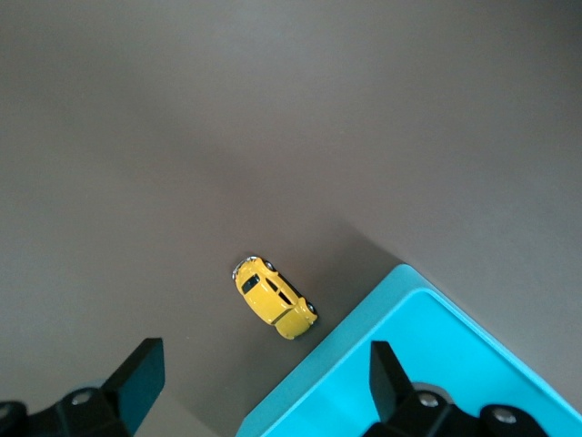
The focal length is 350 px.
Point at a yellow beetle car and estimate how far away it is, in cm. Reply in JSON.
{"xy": [275, 300], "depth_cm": 38.6}
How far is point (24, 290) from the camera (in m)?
0.468
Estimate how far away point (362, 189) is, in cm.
38.2
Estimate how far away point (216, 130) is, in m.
0.390
